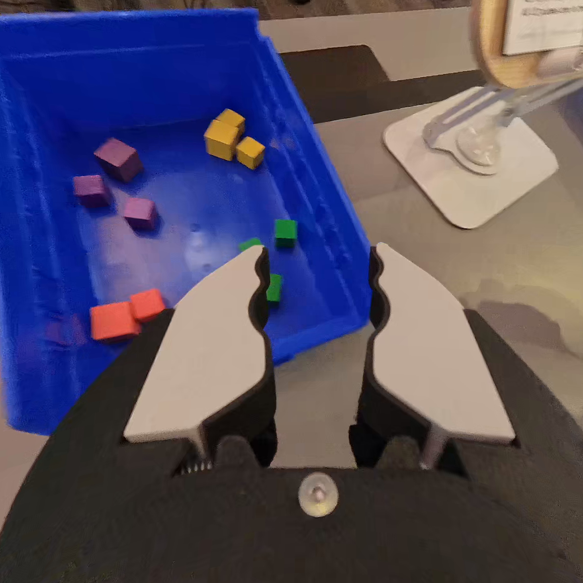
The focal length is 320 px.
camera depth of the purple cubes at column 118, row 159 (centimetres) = 29.9
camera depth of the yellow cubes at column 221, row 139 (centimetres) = 32.0
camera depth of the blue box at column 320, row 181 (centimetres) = 25.1
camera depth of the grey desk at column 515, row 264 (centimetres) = 35.3
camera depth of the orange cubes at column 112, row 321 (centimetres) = 25.6
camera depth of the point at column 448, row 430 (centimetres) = 6.0
